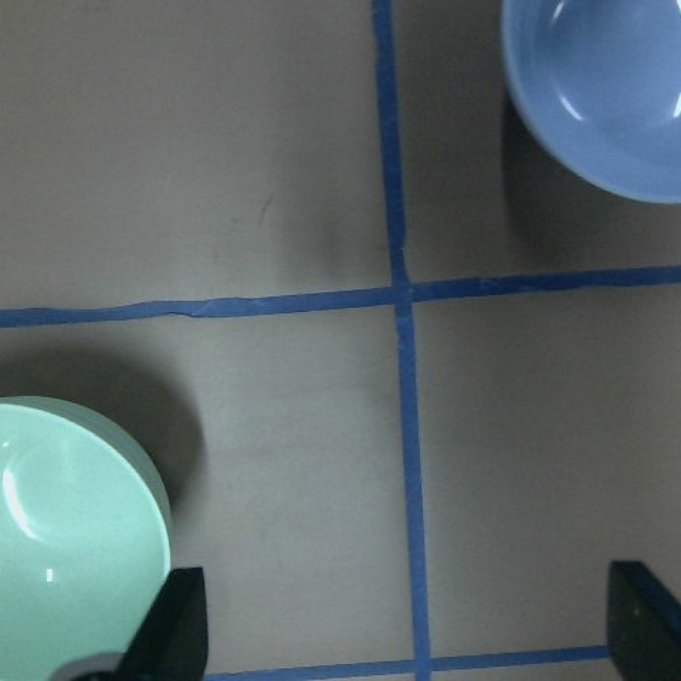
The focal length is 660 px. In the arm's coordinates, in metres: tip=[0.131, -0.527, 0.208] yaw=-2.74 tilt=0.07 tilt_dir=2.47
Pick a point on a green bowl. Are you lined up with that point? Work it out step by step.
Green bowl: pixel (33, 517)
Going straight down, the gripper lands at: (362, 377)
Offset right in the image ≈ -0.187 m
Offset up in the image ≈ -0.073 m
Image right, in the arm's axes = (cos(yaw), sin(yaw)) = (cos(-2.74), sin(-2.74)) = (-0.920, -0.391)
Image up, in the arm's axes = (-sin(yaw), cos(yaw)) = (0.391, -0.920)
Move = offset right * image right + offset up * image up = -0.187 * (-0.920, -0.391) + (-0.073) * (0.391, -0.920) = (0.143, 0.140) m
Target = tip + move = (0.131, -0.527) + (0.143, 0.140) = (0.274, -0.387) m
Distance to move = sqrt(0.143^2 + 0.140^2) = 0.200 m
Lined up (within 0.02 m)? 0.200 >= 0.02, so no
